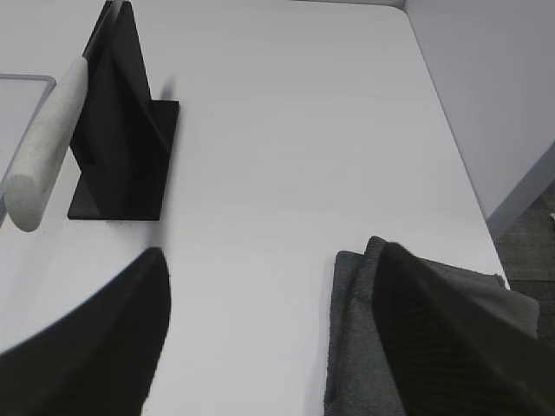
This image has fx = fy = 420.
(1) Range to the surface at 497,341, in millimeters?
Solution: ~73 mm
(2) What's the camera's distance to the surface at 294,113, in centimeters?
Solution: ~47.4 cm
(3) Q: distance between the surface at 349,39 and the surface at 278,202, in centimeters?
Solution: ~29.0 cm
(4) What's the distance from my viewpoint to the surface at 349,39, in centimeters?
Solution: ~57.0 cm
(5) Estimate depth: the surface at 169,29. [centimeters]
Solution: ~55.5 cm
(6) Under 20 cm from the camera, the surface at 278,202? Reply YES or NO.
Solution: NO
